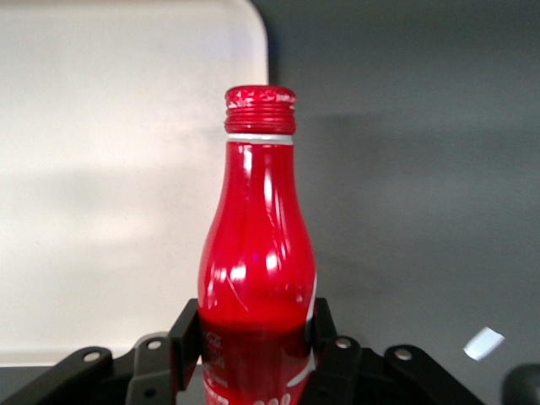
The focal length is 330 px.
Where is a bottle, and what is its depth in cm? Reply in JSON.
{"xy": [257, 278], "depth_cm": 11.8}
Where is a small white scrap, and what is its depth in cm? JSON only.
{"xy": [486, 341], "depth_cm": 26.7}
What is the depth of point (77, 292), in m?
0.253
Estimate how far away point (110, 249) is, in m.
0.246
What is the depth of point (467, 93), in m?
0.223
